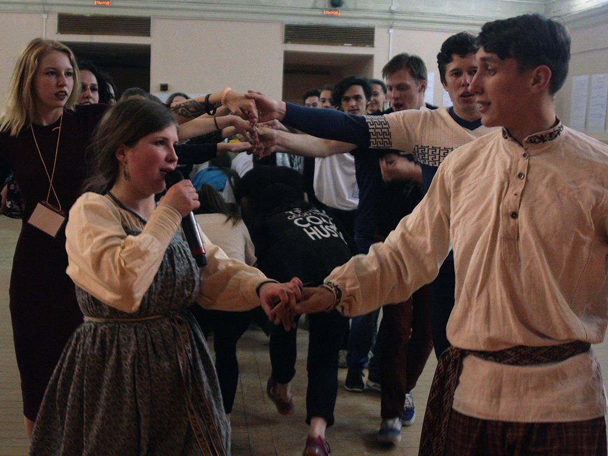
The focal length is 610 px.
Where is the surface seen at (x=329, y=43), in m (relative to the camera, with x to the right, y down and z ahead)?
(0.42, -3.05, 10.15)

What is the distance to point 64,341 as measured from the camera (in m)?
2.37

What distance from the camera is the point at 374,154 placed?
2.88 metres

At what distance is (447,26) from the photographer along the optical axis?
1019 cm

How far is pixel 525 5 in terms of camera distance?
397 inches

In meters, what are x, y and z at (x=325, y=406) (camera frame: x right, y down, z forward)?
(0.09, 0.78, 2.68)

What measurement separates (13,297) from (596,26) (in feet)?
29.5

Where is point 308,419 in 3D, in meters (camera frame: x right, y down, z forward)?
(0.02, 0.84, 2.70)

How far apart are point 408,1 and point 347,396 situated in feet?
27.0

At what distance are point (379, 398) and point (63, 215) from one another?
1964 millimetres

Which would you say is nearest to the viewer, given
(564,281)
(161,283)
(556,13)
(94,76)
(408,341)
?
(564,281)

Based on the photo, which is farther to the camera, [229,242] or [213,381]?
[229,242]

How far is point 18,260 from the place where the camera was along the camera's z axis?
7.70ft

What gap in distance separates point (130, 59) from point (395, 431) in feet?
36.5

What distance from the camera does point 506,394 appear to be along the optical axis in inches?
54.5

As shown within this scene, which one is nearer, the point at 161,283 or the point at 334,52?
the point at 161,283

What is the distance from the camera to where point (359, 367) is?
11.3 ft

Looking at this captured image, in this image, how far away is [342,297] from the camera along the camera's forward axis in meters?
1.74

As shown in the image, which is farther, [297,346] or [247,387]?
[297,346]

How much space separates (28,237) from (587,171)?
1935 mm

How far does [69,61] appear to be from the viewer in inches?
94.1

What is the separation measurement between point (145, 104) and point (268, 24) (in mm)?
8805

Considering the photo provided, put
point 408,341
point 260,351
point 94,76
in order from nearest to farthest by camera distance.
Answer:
point 408,341
point 94,76
point 260,351
